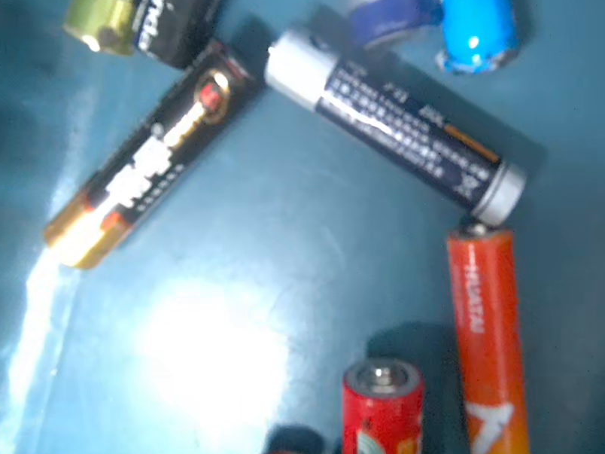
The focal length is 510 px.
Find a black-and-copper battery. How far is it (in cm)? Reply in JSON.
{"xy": [206, 99], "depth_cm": 7.8}
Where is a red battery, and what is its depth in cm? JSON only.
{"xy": [381, 384], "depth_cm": 7.8}
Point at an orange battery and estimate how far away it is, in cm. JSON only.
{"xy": [482, 249], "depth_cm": 7.9}
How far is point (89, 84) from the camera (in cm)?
8.7
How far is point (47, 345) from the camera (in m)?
0.10
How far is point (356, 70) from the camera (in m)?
0.08
